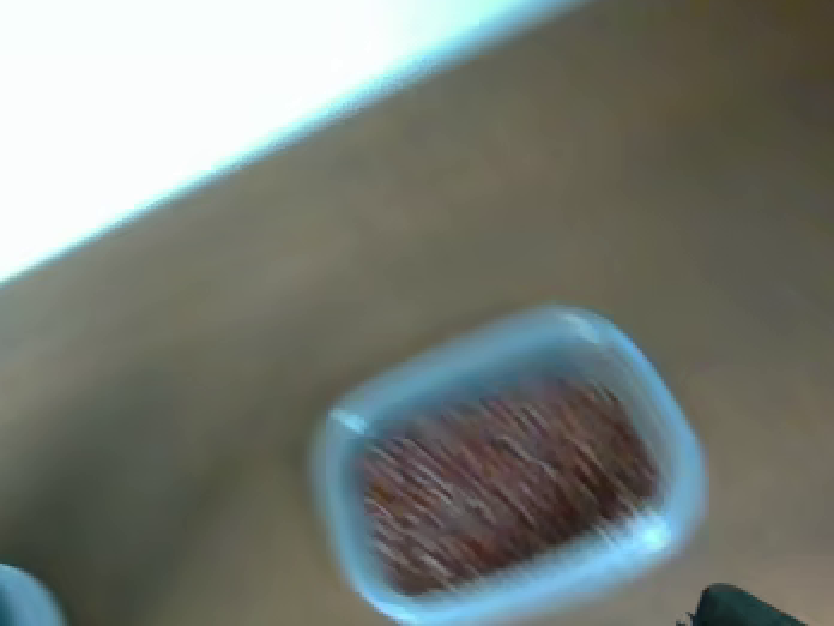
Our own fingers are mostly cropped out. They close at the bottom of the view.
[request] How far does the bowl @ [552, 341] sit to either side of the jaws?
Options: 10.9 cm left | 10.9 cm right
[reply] 10.9 cm right
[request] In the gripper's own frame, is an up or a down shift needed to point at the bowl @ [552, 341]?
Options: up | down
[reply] down
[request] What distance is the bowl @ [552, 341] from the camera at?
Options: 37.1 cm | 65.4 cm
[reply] 37.1 cm
